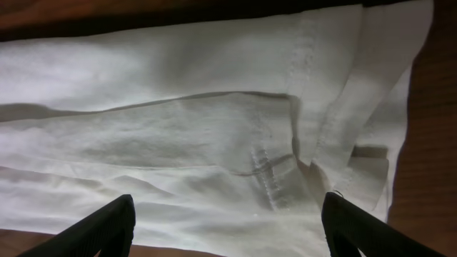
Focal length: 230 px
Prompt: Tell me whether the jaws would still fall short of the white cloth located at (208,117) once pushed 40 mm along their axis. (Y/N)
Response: N.

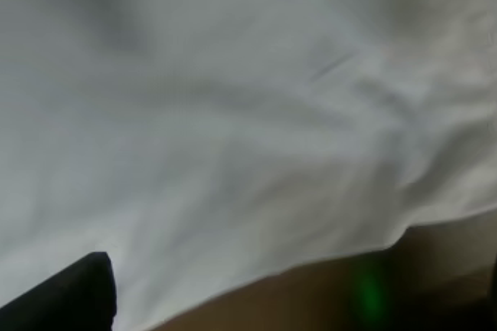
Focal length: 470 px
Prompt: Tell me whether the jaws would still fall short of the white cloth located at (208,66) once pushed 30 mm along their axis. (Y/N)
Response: Y.

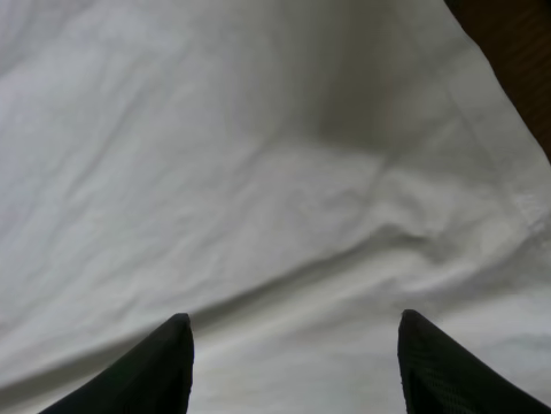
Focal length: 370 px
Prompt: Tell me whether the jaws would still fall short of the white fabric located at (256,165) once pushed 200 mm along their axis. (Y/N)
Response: N.

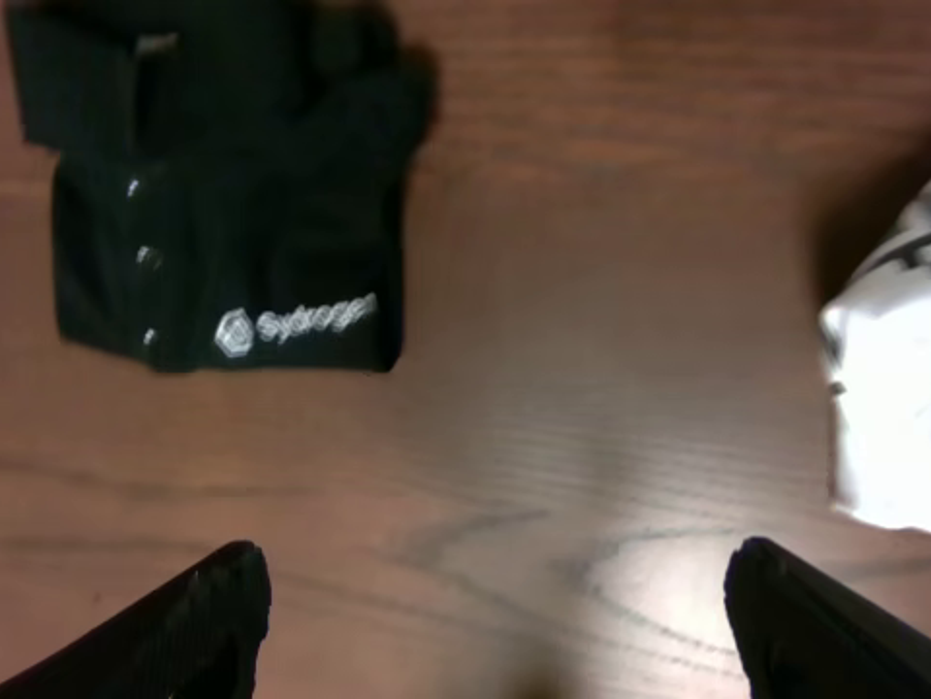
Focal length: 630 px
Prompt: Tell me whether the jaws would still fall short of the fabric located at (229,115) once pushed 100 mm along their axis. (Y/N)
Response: Y.

